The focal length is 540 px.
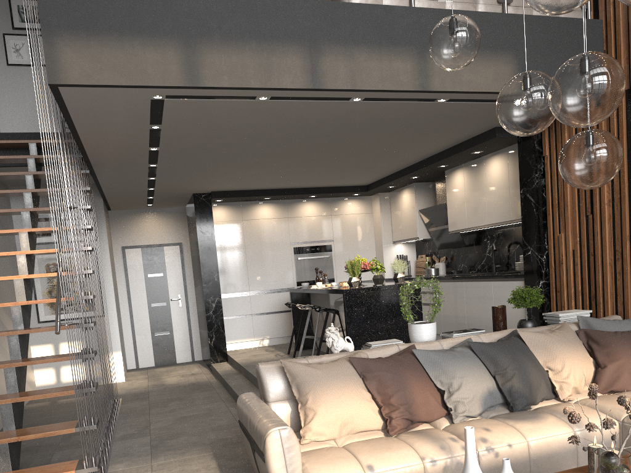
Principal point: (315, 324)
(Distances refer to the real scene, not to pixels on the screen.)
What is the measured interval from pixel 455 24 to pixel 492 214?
15.4ft

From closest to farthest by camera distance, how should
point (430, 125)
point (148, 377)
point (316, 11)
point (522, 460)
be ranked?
point (522, 460) → point (316, 11) → point (430, 125) → point (148, 377)

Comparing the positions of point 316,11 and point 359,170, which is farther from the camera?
point 359,170

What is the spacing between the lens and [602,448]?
1948 mm

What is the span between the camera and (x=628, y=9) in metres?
4.30

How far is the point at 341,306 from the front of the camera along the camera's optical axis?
664 centimetres

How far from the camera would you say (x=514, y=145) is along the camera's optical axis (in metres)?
5.83

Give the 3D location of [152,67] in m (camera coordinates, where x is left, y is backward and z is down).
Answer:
(1.05, -3.48, -1.66)

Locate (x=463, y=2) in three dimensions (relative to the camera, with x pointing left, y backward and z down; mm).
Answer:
(-1156, -4223, -2519)

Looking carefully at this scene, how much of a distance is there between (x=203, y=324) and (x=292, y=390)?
5399mm

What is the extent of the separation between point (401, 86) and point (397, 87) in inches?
1.5

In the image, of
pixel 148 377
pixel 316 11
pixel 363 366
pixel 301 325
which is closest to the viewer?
pixel 363 366

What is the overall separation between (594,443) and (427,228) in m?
6.10

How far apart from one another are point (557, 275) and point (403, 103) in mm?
2350

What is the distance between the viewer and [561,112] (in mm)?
1830

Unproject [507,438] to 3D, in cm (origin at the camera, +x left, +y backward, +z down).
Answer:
(-106, -299, 63)

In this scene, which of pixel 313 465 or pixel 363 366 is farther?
pixel 363 366

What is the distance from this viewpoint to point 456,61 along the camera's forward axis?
1.96m

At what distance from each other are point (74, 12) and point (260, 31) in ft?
3.81

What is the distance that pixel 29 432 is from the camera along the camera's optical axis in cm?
370

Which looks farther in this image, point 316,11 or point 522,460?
point 316,11

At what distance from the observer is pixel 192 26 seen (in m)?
3.53

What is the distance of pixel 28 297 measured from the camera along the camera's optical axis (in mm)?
4711
